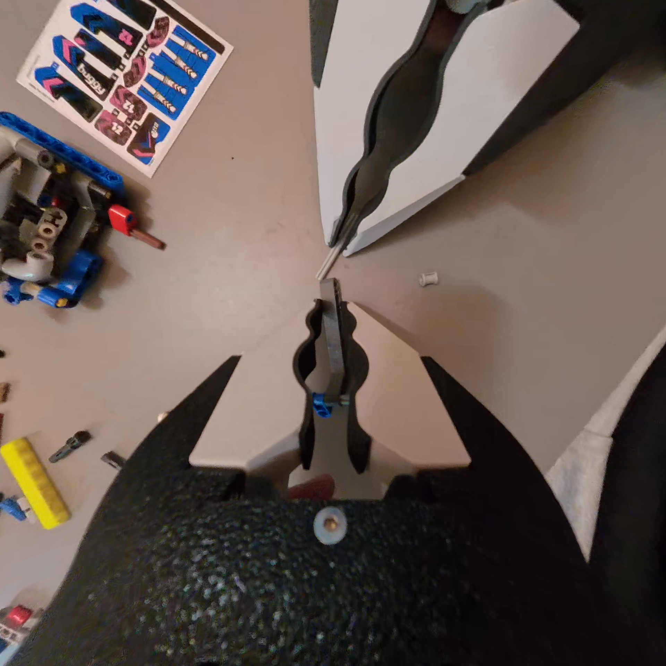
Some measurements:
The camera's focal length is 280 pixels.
Query: i need the depth for point column 57, row 306
Result: 5.5 in
Query: Depth of point column 309, row 77 minus depth of point column 524, row 108?
Result: 2.3 in
Query: depth from camera for point column 429, row 53
Result: 5.6 in
Query: If you measured straight from point column 649, row 216 to point column 309, row 77 with a ruler, what would you get?
Result: 7.5 in
